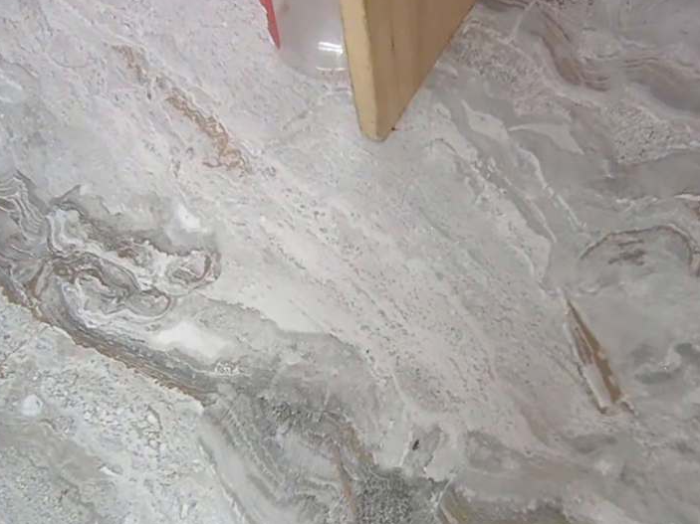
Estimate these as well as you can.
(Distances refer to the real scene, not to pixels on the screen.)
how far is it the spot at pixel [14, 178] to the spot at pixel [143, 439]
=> 169 millimeters
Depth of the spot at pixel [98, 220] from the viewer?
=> 364 millimeters
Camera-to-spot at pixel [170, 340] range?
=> 325 millimeters
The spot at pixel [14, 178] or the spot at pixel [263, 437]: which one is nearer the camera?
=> The spot at pixel [263, 437]
